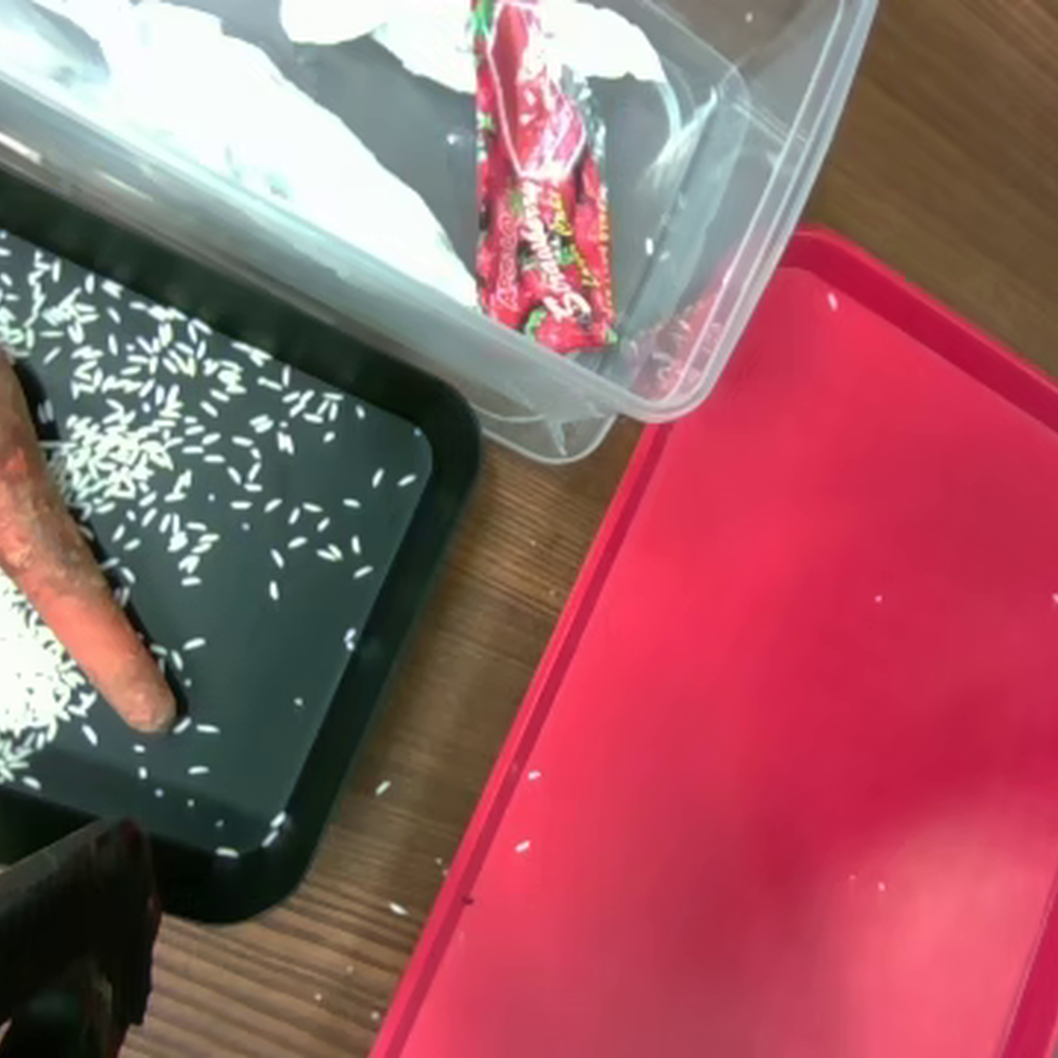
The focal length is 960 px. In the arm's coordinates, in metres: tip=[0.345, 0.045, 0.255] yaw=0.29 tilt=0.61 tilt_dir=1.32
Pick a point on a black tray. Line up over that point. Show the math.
Black tray: at (301, 686)
Spot straight below the gripper: (371, 665)
Gap right in the image ≈ -0.023 m
Gap up in the image ≈ -0.008 m
Image right, in the arm's axes = (cos(yaw), sin(yaw)) = (cos(0.29), sin(0.29)) = (0.958, 0.286)
Image up, in the arm's axes = (-sin(yaw), cos(yaw)) = (-0.286, 0.958)
Move = gap right × image right + gap up × image up = -0.023 × (0.958, 0.286) + (-0.008) × (-0.286, 0.958) = (-0.020, -0.014) m
New position = tip + move = (0.345, 0.045) + (-0.020, -0.014) = (0.325, 0.031) m
Distance to move = √((-0.020)² + (-0.014)²) = 0.024 m
Lined up already (within 0.02 m)? 0.024 ≥ 0.02, so no
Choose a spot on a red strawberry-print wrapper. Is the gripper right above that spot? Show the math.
Red strawberry-print wrapper: at (542, 263)
Spot straight below the gripper: (371, 665)
Gap right in the image ≈ 0.057 m
Gap up in the image ≈ 0.150 m
Image right, in the arm's axes = (cos(yaw), sin(yaw)) = (cos(0.29), sin(0.29)) = (0.958, 0.286)
Image up, in the arm's axes = (-sin(yaw), cos(yaw)) = (-0.286, 0.958)
Move = gap right × image right + gap up × image up = 0.057 × (0.958, 0.286) + 0.150 × (-0.286, 0.958) = (0.012, 0.160) m
New position = tip + move = (0.345, 0.045) + (0.012, 0.160) = (0.357, 0.205) m
Distance to move = √(0.012² + 0.160²) = 0.160 m
Lined up (within 0.02 m)? 0.160 ≥ 0.02, so no
